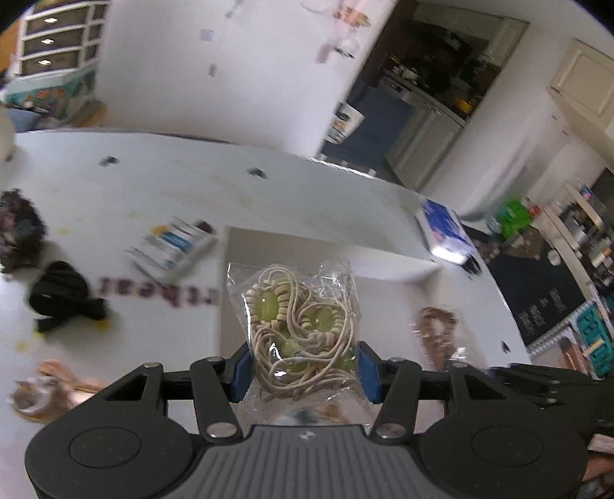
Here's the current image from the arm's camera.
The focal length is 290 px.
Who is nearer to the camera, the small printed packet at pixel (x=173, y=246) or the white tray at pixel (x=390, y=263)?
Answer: small printed packet
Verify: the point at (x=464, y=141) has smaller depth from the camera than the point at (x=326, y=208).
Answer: No.
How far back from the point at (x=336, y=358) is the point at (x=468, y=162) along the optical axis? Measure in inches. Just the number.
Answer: 58.5
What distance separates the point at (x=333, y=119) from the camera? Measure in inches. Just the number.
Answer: 49.6
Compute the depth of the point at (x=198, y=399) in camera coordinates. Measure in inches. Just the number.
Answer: 2.9
